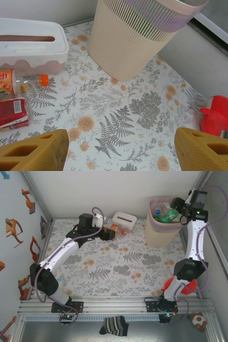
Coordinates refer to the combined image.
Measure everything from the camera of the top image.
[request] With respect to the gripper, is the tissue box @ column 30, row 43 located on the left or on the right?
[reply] Left.
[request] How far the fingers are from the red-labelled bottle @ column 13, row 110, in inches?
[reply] Approx. 11.0 in.
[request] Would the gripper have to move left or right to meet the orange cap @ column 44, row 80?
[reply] Left.
